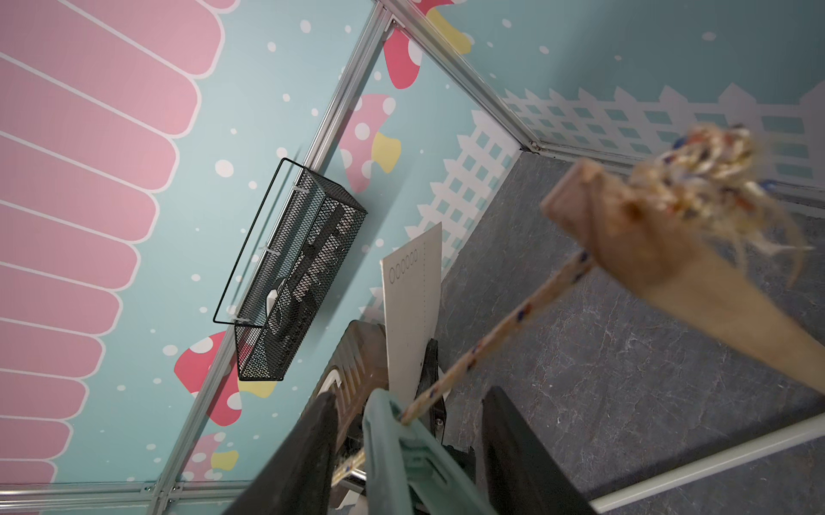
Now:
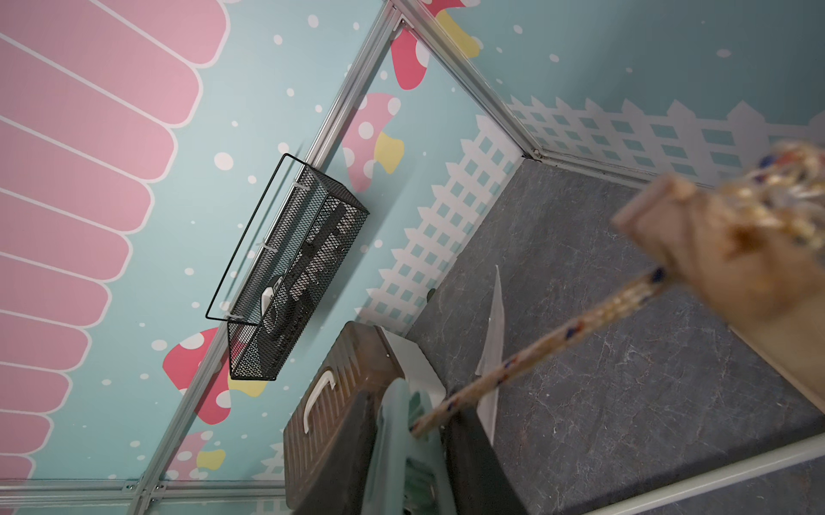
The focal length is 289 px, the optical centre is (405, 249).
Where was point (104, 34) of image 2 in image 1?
[104, 51]
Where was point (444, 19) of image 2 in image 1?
[434, 17]
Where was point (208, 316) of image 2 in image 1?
[215, 320]
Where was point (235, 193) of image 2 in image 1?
[236, 199]
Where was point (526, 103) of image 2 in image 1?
[520, 96]
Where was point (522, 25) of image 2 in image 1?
[511, 18]
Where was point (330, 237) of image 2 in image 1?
[330, 238]
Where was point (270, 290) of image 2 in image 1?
[274, 292]
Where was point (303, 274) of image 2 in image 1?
[305, 276]
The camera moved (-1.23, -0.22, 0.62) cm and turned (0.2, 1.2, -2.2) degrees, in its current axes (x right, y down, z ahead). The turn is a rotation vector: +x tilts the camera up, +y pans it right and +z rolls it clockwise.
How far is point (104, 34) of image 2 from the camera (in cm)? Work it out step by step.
Same point in image 1: (104, 51)
Lens distortion: small, but non-square pixels can throw off triangulation
Estimated depth ≈ 42.4 cm
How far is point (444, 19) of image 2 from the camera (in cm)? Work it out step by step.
Same point in image 1: (434, 17)
Lens distortion: small, but non-square pixels can throw off triangulation
Estimated depth ≈ 50.5 cm
